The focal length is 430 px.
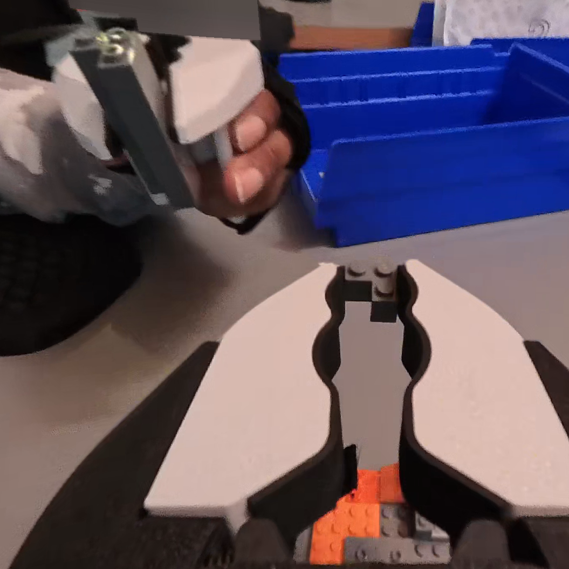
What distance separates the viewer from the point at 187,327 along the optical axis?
12.84 inches

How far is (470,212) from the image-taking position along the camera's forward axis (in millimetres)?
371

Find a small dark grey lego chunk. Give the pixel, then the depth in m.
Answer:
(379, 285), 0.124 m

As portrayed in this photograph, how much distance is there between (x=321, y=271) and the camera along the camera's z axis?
120mm

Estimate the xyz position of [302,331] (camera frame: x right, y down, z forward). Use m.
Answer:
(0.005, 0.011, 0.099)

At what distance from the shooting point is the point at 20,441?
273 mm

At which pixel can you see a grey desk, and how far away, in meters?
(498,283), 0.326 meters

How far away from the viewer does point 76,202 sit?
374mm

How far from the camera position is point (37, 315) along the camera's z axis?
32.4cm

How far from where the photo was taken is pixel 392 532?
20.4 centimetres

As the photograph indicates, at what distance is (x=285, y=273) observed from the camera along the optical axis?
14.17 inches

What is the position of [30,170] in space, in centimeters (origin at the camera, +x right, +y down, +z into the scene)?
(-17.6, -8.2, 36.4)

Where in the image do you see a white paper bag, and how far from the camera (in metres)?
[526, 3], 0.529 metres
